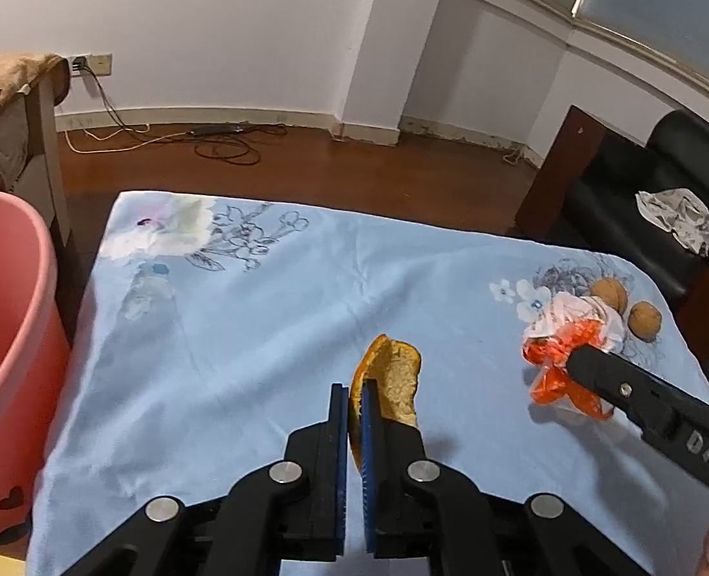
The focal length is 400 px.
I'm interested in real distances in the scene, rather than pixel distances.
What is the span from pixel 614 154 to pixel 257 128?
4.559 feet

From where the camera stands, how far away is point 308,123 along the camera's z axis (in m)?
1.65

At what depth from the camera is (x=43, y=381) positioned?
13.9 cm

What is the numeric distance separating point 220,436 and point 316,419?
4.7 centimetres

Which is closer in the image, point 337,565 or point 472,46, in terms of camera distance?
point 337,565

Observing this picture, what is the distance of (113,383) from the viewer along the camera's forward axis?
6.13 inches

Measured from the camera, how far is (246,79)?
1431mm

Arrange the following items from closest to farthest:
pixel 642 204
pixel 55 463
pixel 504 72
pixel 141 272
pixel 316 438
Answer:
1. pixel 316 438
2. pixel 55 463
3. pixel 141 272
4. pixel 642 204
5. pixel 504 72

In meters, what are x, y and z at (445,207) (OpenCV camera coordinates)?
(0.347, -0.307, 1.473)

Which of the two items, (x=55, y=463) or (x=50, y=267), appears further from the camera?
(x=50, y=267)

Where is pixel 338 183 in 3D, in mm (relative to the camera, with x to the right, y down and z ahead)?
(-58, -372, 1382)

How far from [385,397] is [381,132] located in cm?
173.2

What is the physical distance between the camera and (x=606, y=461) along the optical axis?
198 mm

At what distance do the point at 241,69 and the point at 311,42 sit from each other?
1.002 feet

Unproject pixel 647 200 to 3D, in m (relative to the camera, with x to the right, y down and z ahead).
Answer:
(1.006, -0.303, 1.073)

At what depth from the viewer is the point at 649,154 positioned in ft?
3.81

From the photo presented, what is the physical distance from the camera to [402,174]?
5.150 ft

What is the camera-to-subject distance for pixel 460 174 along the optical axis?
1755mm

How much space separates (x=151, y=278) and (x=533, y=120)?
2.50 metres

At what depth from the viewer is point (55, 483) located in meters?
0.11

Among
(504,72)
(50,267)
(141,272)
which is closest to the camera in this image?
(50,267)

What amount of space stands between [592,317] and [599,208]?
110.0cm

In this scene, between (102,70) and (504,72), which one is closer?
(102,70)
